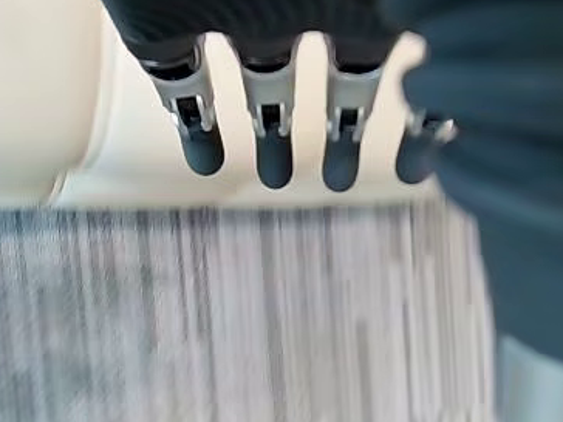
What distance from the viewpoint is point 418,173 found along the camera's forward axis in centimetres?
16.1

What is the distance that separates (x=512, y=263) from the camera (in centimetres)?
6.8

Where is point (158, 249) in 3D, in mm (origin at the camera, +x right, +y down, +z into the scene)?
(-161, 53, 661)

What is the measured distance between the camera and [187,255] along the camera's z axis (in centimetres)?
67.6

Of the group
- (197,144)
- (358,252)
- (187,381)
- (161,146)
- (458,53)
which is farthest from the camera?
(358,252)

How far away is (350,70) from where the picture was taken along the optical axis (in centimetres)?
14.5

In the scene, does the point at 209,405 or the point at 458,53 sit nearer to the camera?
the point at 458,53

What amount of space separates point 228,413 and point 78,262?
0.28 meters

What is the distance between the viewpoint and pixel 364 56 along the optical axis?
0.13 meters

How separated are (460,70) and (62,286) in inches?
24.44

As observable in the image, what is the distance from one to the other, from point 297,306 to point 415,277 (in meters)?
0.26

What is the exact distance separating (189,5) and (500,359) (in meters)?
0.08

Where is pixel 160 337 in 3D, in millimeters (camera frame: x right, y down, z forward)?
(-157, 166, 638)

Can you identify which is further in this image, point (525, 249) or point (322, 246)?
point (322, 246)

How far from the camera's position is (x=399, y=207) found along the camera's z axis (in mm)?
872

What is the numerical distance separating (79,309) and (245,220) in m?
0.24

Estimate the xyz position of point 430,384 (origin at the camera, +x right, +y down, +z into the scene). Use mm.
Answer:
(270, 318, 833)

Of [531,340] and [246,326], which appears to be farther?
[246,326]

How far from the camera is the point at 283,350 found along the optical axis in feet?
2.34

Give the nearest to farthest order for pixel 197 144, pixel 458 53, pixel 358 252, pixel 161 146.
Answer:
pixel 458 53 → pixel 197 144 → pixel 161 146 → pixel 358 252

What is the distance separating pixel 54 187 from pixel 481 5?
46.7 centimetres

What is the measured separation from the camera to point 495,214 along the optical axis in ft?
0.21

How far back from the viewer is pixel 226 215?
713mm
